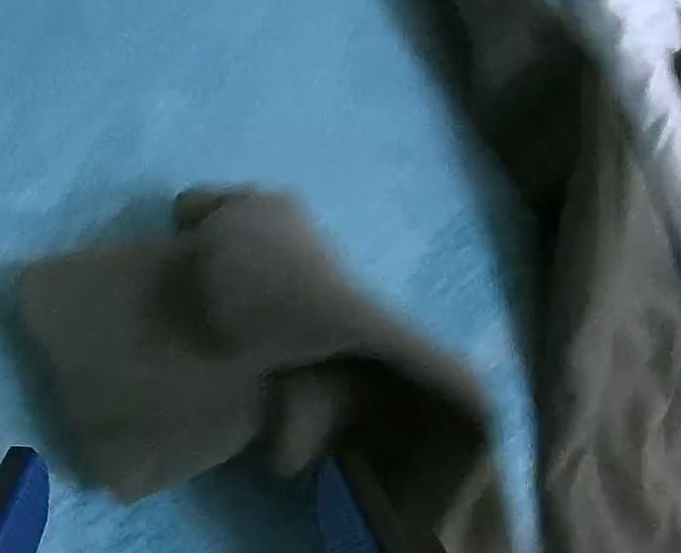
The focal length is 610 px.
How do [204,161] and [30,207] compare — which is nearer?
[30,207]

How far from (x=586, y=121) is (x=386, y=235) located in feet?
0.385

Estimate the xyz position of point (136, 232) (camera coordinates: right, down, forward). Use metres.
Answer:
(-0.072, -0.016, 0.208)

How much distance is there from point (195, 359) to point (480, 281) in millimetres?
190

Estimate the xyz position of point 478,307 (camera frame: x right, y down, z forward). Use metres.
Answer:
(0.073, 0.015, 0.314)

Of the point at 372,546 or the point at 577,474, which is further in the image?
the point at 577,474

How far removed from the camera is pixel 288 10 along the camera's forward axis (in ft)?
0.868

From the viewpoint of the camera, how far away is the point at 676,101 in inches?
17.47

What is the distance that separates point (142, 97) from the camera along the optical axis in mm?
215

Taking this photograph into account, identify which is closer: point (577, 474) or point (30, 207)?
point (30, 207)

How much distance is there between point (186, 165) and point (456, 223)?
147 mm

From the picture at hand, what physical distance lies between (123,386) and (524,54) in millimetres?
239

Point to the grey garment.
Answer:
(225, 335)

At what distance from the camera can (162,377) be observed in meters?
0.168

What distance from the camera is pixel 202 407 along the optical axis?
0.553 feet

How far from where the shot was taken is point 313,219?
0.255 m

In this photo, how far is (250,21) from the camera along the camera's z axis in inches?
9.88

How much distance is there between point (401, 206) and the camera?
0.288m
